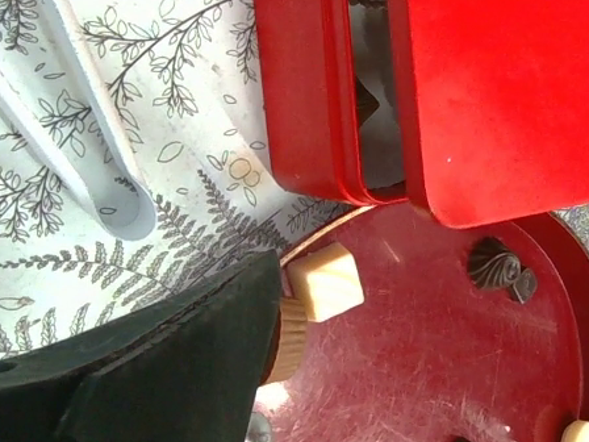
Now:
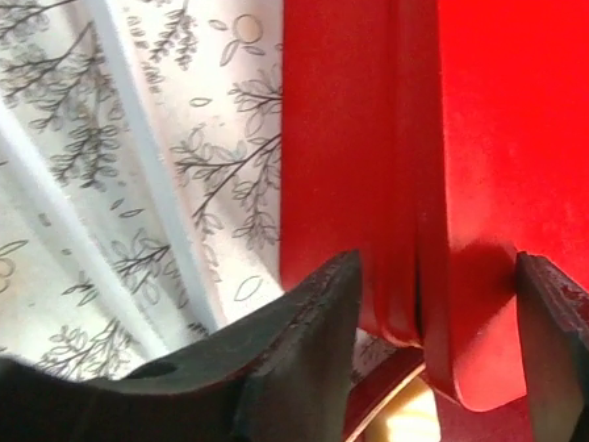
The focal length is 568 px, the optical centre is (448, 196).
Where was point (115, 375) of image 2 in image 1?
[50, 215]
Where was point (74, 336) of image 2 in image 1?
[9, 176]
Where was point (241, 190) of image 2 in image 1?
[157, 64]
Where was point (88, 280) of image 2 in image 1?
[18, 130]
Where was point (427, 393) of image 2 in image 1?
[348, 258]
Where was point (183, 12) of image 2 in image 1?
out of view
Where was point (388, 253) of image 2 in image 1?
moved
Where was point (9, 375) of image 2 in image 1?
on the gripper
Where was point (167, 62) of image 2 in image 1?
out of view
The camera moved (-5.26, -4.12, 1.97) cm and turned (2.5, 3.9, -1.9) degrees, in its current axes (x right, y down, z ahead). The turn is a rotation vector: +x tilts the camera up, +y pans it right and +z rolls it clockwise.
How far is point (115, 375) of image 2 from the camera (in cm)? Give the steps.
Same point in image 1: (50, 215)
Lens distortion: too large to triangulate
Estimated depth ~ 15.8 cm
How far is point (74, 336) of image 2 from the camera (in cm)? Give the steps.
Same point in image 1: (9, 176)
Lens distortion: too large to triangulate
Estimated depth ~ 15.0 cm
